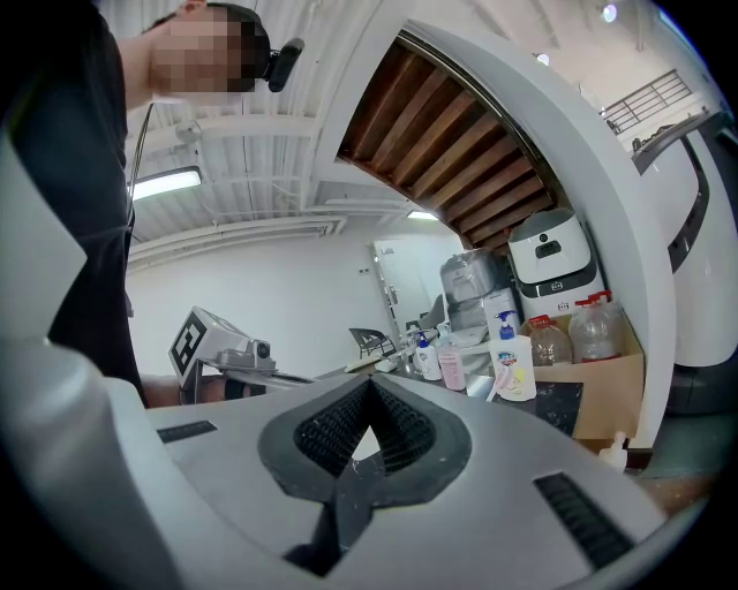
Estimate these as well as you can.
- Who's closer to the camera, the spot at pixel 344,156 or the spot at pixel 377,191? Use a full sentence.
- Measured from the camera, the closer of the spot at pixel 344,156 and the spot at pixel 377,191 is the spot at pixel 344,156.
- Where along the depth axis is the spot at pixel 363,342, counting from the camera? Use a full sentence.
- The spot at pixel 363,342 appears at a camera distance of 2.36 meters.
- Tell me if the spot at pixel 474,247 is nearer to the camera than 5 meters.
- yes
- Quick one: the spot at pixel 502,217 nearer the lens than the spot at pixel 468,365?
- no
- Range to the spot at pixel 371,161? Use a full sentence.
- Measured from the camera, the spot at pixel 371,161 is 1.69 meters away.
